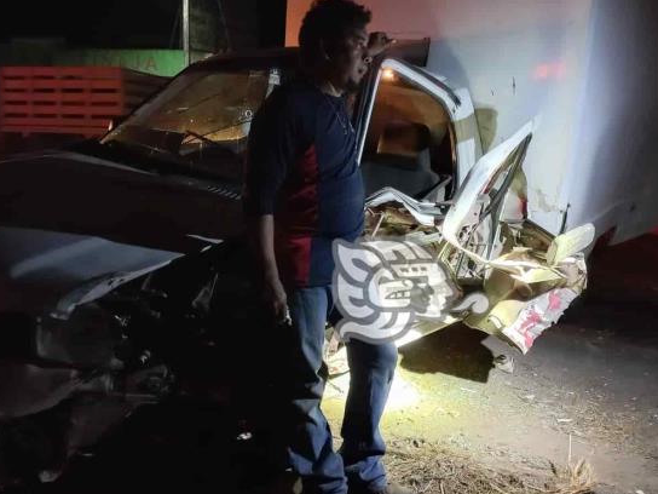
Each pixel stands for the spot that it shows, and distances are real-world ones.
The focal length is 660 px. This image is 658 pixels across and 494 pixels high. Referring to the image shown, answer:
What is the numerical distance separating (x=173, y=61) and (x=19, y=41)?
263 inches

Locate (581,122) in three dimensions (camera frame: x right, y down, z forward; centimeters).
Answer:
(177, -87, 459)

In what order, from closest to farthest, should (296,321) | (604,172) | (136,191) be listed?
(296,321)
(136,191)
(604,172)

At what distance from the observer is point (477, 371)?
173 inches

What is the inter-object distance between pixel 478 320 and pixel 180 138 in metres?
2.03

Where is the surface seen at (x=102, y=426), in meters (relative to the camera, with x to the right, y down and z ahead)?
(-0.90, 0.71, 2.63)

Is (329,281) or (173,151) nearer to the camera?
(329,281)

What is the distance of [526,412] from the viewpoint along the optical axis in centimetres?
383

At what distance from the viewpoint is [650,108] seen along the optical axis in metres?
5.72

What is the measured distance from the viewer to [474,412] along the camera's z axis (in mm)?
3811

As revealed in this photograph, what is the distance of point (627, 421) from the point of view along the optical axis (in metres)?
3.76

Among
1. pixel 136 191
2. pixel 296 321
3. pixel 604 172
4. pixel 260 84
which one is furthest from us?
pixel 604 172

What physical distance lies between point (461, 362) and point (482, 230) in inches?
38.3

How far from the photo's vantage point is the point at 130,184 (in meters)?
3.39

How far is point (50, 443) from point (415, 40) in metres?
3.85

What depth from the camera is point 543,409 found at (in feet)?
12.7

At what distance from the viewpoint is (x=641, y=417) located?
150 inches

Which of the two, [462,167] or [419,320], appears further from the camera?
[462,167]

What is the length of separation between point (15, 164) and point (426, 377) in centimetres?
276

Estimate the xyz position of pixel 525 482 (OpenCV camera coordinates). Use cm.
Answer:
(90, 108, 305)

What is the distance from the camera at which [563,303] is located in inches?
162

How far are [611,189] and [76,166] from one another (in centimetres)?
422

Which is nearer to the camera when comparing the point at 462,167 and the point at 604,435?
the point at 604,435
